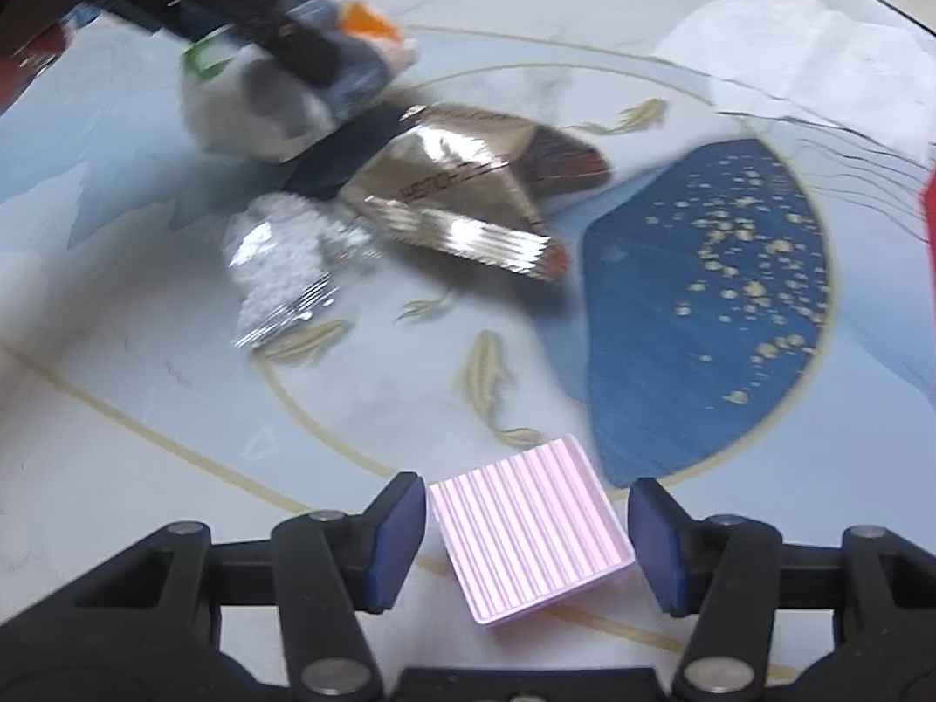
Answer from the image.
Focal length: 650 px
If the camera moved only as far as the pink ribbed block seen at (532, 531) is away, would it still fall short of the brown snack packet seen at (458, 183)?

yes

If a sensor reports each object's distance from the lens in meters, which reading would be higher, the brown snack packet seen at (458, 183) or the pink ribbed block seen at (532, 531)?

the brown snack packet

